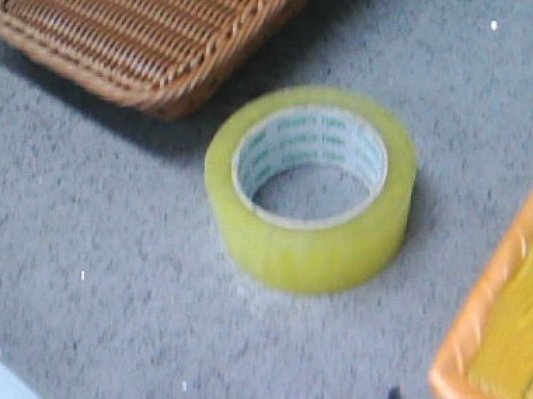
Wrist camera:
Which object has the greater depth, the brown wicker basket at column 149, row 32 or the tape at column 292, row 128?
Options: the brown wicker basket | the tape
the brown wicker basket
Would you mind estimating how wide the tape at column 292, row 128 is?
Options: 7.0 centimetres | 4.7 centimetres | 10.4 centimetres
10.4 centimetres
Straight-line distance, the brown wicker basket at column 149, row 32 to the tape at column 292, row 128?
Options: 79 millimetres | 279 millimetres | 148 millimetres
148 millimetres
